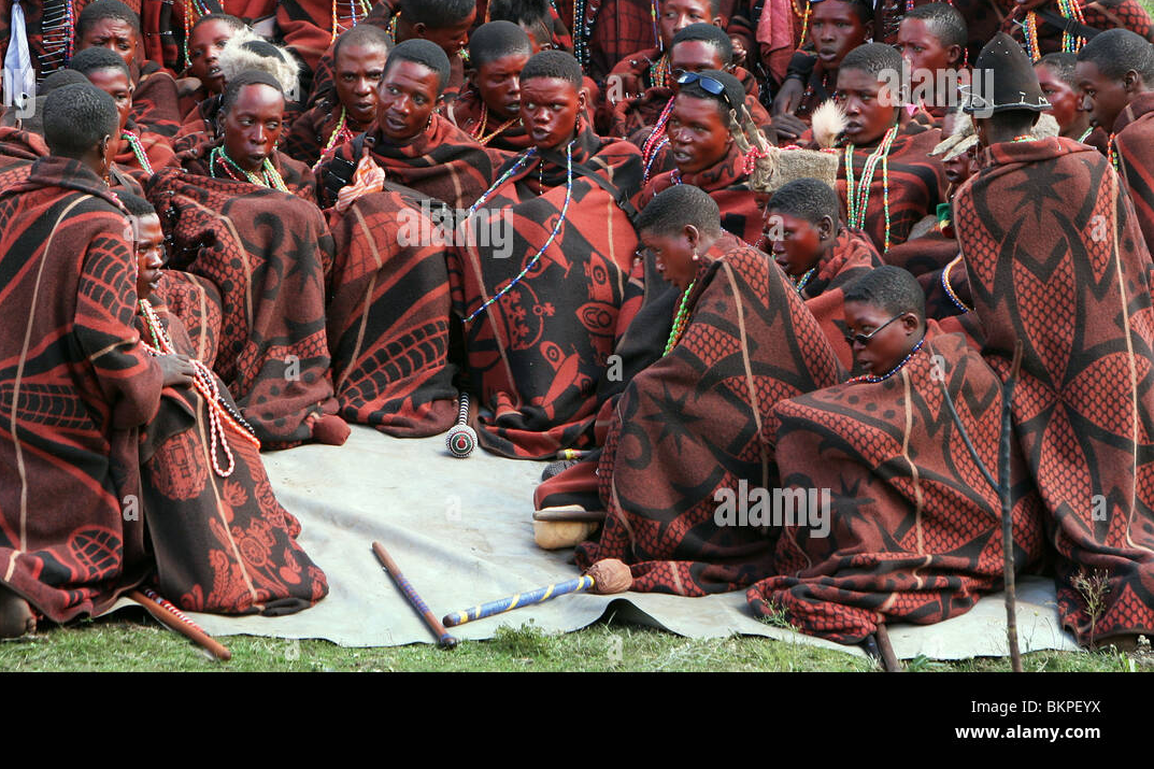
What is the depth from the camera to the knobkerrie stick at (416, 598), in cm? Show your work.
Edge pixels: (372, 543), (452, 647)
True size parallel to the image plane: about 41.5 cm
Size in pixels = sqrt((452 - 372)^2 + (647 - 543)^2) = 131 px
Focal length: about 3400 px
Distance = focal length * true size / size in pixels = 3400 * 41.5 / 131 = 1077.1 cm
